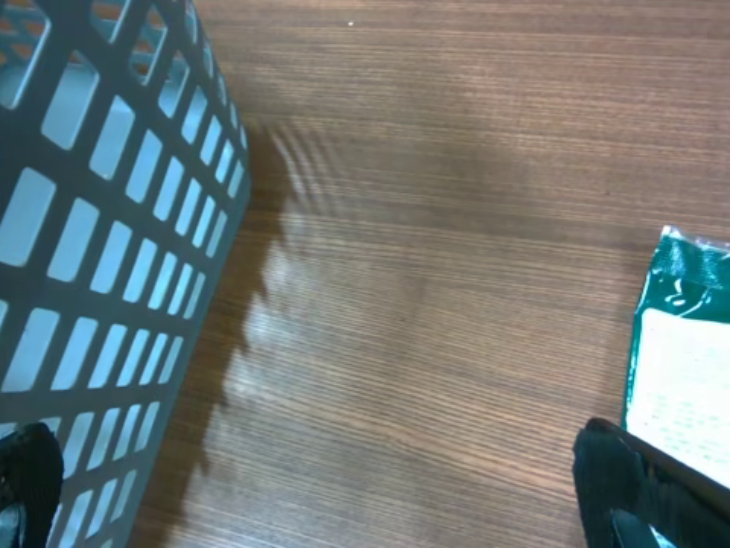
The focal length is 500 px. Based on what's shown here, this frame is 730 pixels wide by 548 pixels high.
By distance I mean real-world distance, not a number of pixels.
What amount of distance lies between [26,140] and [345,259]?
8.04 inches

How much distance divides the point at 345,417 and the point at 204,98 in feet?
0.623

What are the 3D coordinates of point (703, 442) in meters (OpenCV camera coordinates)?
(0.165, 0.082, 0.256)

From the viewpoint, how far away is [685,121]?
1.015ft

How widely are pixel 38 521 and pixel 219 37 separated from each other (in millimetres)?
370

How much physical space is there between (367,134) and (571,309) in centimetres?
16.7

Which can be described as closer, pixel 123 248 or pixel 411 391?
pixel 123 248

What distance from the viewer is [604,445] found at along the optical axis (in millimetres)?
86

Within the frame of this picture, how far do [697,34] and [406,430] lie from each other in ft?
0.984

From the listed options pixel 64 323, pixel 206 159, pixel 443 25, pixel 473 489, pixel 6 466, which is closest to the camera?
pixel 6 466

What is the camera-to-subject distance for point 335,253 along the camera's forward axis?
0.316m

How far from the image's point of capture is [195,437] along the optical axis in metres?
0.298

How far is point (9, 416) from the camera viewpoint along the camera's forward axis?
0.144 metres

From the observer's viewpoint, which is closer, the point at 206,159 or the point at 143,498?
the point at 206,159

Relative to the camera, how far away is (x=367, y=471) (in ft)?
0.927

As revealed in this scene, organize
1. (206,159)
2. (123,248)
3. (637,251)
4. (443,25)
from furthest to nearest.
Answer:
1. (443,25)
2. (637,251)
3. (206,159)
4. (123,248)

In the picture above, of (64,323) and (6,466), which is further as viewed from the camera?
(64,323)

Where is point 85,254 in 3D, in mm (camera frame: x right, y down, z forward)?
(-95, -7, 160)

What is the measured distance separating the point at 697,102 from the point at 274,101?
0.266 meters

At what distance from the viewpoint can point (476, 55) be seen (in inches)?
13.28

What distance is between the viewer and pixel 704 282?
0.909ft

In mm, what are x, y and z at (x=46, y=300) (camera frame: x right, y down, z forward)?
(-101, 8, 147)

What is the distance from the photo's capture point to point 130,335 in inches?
8.08
